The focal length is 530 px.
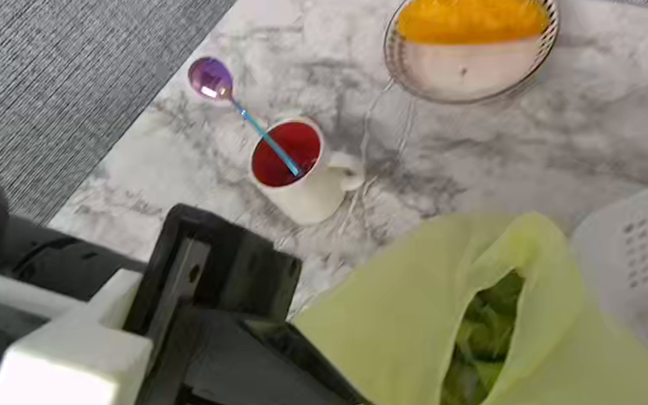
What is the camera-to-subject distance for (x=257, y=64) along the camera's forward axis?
0.773m

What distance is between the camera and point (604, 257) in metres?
0.390

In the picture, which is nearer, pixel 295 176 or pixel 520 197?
pixel 520 197

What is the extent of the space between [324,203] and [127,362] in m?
0.468

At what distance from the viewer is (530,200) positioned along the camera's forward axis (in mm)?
511

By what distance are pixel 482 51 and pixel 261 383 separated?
1.751 ft

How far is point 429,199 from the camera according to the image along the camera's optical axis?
1.841ft

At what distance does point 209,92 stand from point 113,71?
12.63 inches

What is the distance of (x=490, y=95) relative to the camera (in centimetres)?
57.7

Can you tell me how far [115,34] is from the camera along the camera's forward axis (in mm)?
804

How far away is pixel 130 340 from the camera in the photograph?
12.1cm

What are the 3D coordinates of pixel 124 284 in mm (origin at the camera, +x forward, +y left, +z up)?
(165, 57, -21)

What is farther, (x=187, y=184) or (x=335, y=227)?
(x=187, y=184)

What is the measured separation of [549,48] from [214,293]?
0.490m

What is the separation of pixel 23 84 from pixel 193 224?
0.678m

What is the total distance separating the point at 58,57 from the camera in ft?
2.499

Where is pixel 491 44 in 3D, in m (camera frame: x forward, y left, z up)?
(0.601, -0.204, 0.178)

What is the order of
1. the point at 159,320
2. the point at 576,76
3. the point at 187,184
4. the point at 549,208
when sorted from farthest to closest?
the point at 187,184 > the point at 576,76 > the point at 549,208 > the point at 159,320

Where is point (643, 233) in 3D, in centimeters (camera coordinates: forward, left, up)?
(37.6, -24.4, -2.2)

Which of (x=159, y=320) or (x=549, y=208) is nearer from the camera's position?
(x=159, y=320)

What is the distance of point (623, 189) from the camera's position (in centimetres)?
47.8

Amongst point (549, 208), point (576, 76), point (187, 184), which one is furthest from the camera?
point (187, 184)
